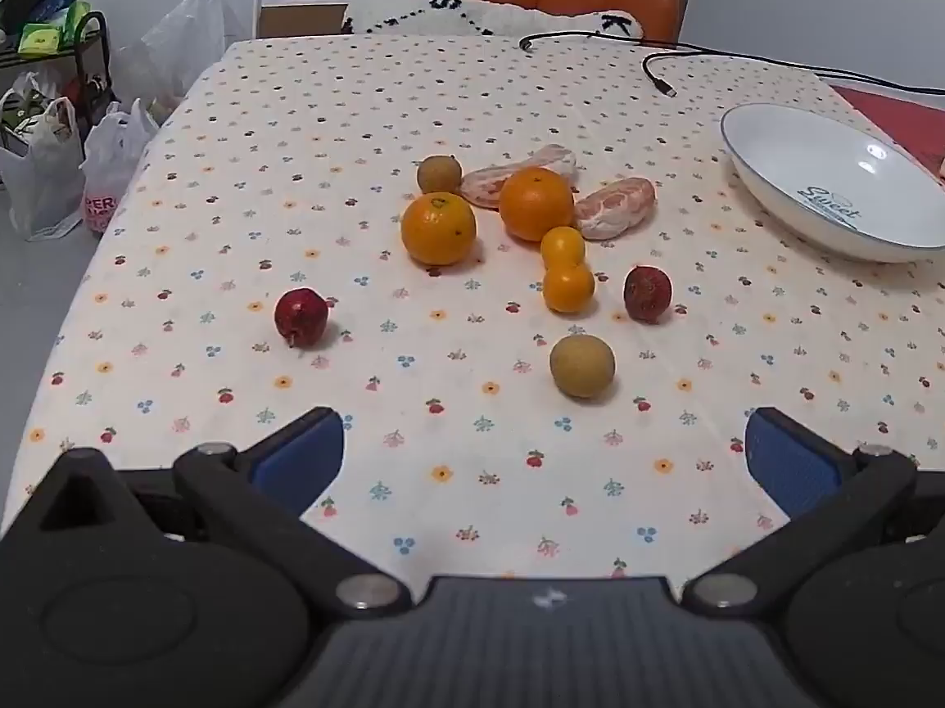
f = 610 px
To avoid crossing, the arm entering from the image's left edge should take which object, the brown-yellow fruit at pixel column 583, row 366 or the round fruit at pixel column 437, row 229?
The round fruit.
Does a push to the right in the image carry the brown-yellow fruit at pixel column 583, row 366 away from or toward the round fruit at pixel column 437, row 229?
Away from.
If you counted objects on each side of the photo's vertical midline, which side's count, left or right, would include the plate at pixel column 838, row 185?
Right.
Does a rightward nudge carry the plate at pixel column 838, row 185 away from the centre or toward the centre of the image?
Away from the centre.
